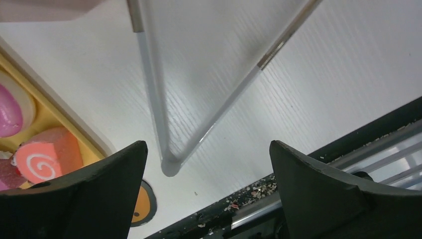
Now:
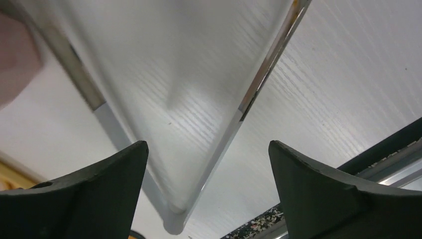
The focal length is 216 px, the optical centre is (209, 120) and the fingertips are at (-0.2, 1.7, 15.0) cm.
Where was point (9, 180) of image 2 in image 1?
[41, 103]
